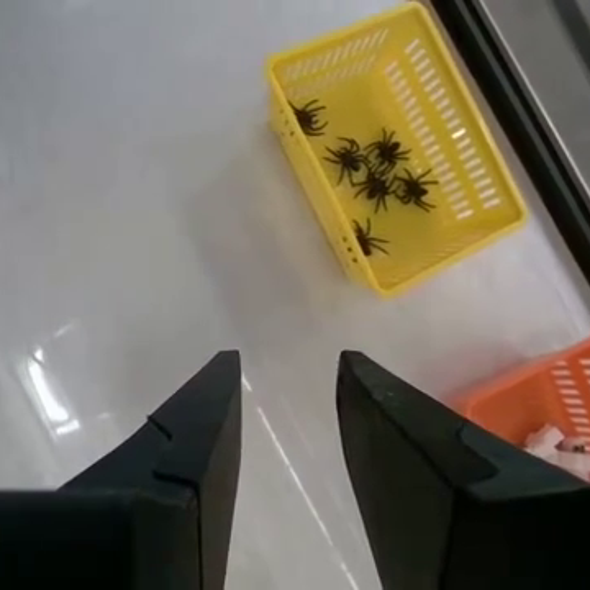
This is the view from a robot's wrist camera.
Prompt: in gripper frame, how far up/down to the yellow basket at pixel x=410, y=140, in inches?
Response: up 1.1 inches

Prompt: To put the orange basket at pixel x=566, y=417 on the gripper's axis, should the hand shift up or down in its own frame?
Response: down

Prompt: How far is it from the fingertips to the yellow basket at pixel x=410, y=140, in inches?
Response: approximately 12.0 inches

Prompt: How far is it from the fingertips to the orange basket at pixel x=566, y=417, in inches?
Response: approximately 13.3 inches

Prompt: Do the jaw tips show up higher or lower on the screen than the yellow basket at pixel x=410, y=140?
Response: lower

